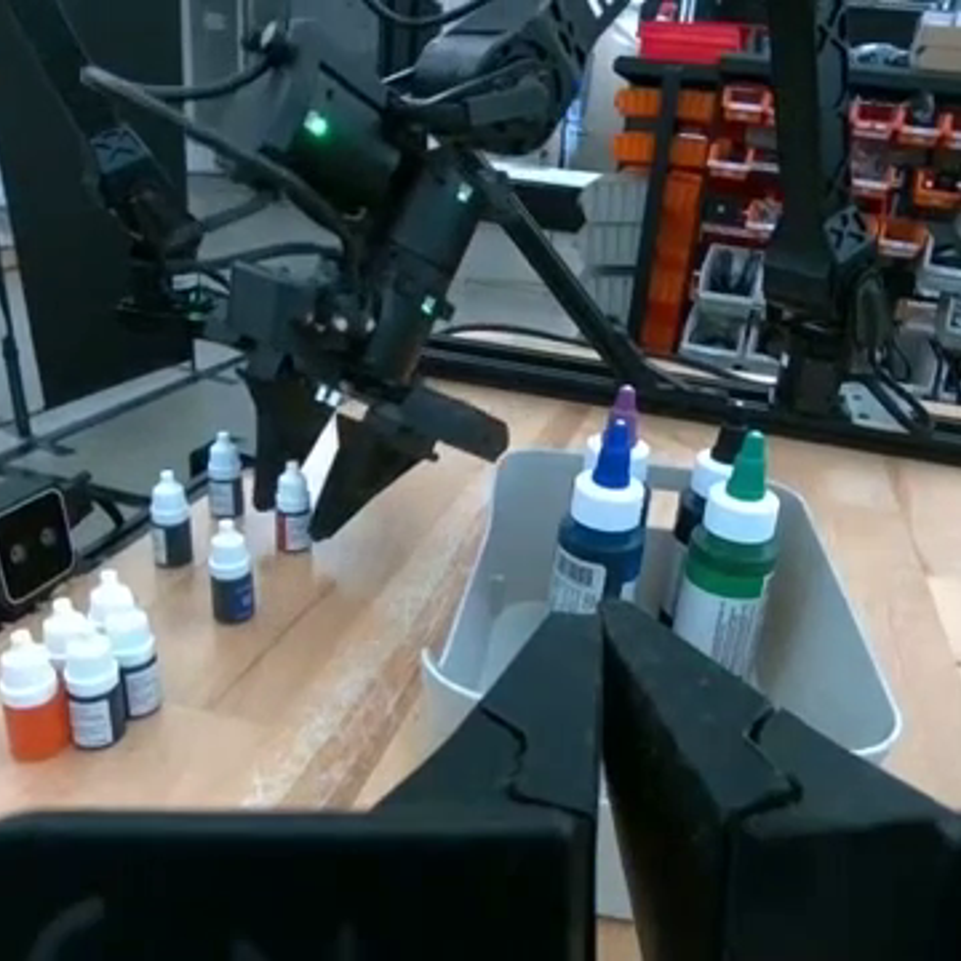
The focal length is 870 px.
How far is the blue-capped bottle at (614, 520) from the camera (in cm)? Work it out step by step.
True span ≈ 2.8 cm
Opposite edges: (570, 512), (641, 525)
Span in pixels = √((641 − 570)² + (525 − 512)²) = 72 px
Distance = focal length × true span ÷ span in pixels = 870 × 2.8 ÷ 72 = 33.8 cm
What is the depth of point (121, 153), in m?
0.727
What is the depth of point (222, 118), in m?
0.402
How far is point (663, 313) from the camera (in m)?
2.480
